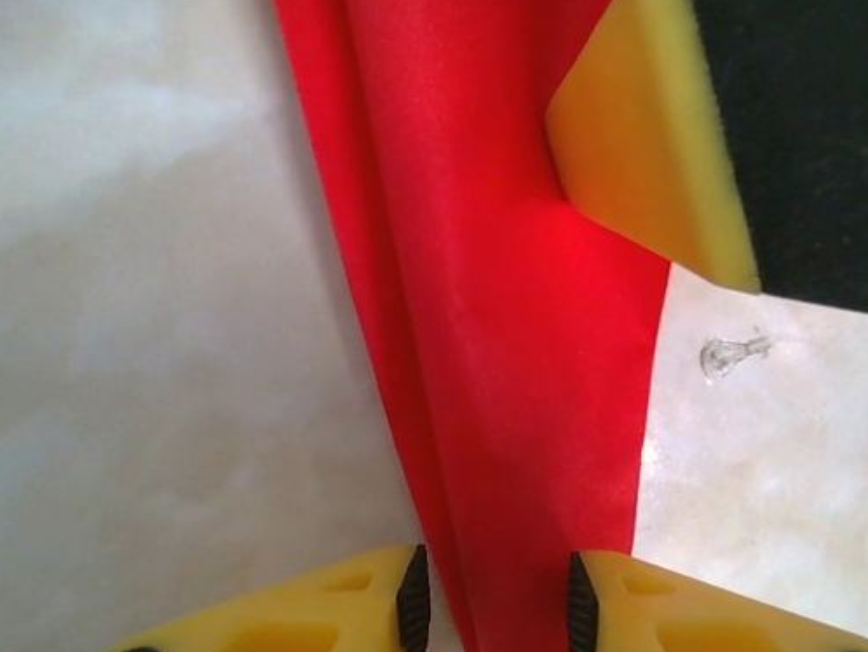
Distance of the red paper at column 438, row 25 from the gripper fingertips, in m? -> 0.076 m.
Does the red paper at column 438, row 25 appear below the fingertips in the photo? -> No.
